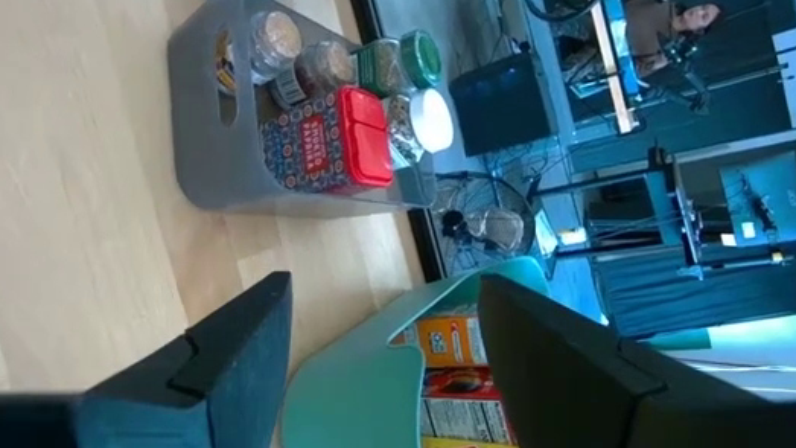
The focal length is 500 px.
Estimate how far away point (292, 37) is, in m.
0.318
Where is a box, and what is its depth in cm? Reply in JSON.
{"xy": [463, 413], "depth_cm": 38.1}
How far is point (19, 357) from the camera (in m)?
0.221
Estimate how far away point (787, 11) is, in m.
3.084
